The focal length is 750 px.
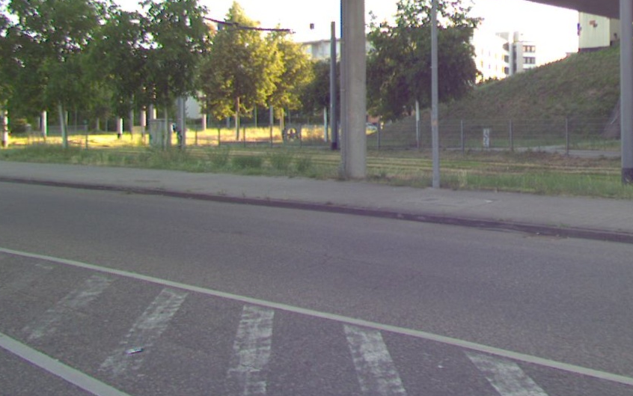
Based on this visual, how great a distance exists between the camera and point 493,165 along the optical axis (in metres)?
27.2

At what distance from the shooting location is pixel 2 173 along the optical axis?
25.0 metres

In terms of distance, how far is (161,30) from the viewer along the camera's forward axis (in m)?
27.1

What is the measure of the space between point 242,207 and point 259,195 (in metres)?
1.33

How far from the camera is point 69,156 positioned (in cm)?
3326

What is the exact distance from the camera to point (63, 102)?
3145 cm

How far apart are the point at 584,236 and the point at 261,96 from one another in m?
49.2

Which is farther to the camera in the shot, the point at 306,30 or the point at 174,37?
the point at 306,30

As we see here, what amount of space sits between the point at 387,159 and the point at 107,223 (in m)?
20.8

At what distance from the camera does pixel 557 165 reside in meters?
25.9

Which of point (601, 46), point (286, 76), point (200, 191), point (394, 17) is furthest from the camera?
point (286, 76)

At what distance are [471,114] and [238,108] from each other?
20380 millimetres

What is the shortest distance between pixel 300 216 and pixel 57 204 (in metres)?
5.35

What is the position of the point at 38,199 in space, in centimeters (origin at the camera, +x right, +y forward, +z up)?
(-563, 1680, 4)

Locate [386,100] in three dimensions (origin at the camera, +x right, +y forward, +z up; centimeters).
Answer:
(363, 3850, 487)

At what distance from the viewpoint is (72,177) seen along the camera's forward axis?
22.6 m

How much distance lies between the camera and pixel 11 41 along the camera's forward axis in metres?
31.3

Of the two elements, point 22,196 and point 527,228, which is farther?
point 22,196

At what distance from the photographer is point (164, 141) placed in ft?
108

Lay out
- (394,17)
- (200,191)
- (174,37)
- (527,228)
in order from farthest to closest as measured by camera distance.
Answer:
(394,17) → (174,37) → (200,191) → (527,228)

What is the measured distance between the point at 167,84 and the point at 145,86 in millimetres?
777

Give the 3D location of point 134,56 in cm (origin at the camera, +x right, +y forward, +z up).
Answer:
(-598, 2604, 464)
